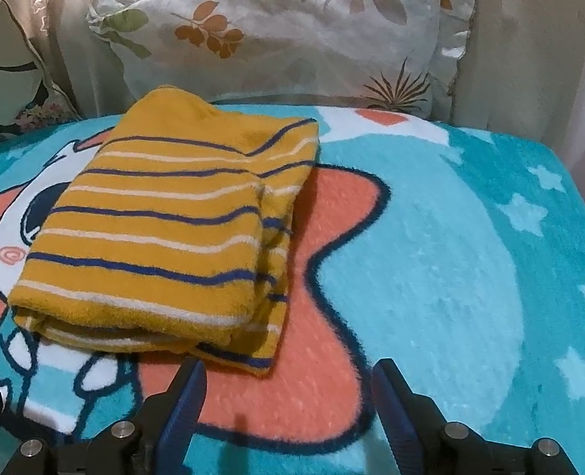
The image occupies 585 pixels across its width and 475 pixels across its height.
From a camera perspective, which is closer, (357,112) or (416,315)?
(416,315)

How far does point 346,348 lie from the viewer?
7.55 inches

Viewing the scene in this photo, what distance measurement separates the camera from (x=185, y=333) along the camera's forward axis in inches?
5.99

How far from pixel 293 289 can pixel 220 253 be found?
0.070 metres

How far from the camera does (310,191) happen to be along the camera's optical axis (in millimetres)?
287

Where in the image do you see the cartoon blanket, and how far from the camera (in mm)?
(457,255), 236 mm

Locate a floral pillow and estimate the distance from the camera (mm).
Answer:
(294,27), 317 mm

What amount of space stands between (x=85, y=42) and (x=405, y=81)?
45.7cm

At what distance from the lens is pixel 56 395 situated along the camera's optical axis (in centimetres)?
16.4

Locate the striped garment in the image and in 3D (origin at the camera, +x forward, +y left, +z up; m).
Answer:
[168,233], at (0.186, 0.072, 0.003)

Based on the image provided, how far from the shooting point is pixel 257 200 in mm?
188

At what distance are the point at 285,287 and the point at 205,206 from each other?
7.0 centimetres

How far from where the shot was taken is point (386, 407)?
9.4cm

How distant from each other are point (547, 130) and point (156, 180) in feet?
1.652

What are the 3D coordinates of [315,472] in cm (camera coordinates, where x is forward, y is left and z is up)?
(14.3, -1.3, -12.2)

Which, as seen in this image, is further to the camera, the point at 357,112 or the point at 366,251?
the point at 357,112

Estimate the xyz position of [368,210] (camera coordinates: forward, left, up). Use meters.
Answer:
(0.268, -0.061, 0.022)

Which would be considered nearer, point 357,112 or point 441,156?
point 441,156

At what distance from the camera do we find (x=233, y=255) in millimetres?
163

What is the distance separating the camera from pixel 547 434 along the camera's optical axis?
0.461 ft
